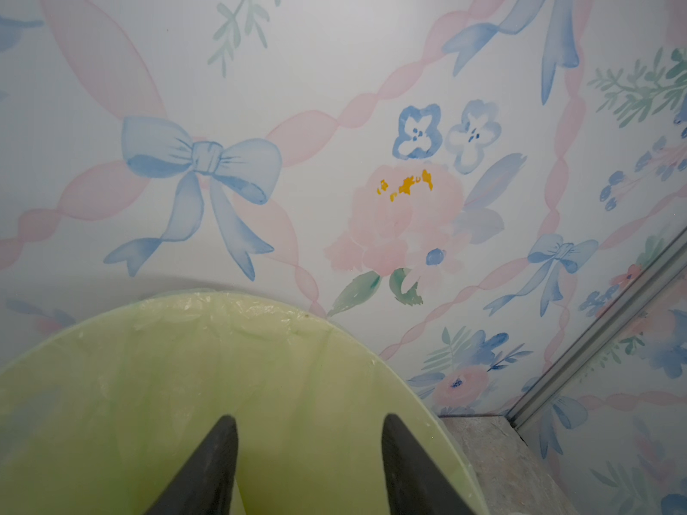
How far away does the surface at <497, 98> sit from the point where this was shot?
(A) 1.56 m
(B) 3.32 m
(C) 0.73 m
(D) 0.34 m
(D) 0.34 m
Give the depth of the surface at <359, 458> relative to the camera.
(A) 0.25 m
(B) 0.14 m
(A) 0.25 m
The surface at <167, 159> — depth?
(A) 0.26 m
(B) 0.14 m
(A) 0.26 m
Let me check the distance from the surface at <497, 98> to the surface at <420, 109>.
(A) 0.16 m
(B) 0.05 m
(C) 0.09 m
(C) 0.09 m
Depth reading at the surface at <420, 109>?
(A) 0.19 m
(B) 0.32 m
(B) 0.32 m
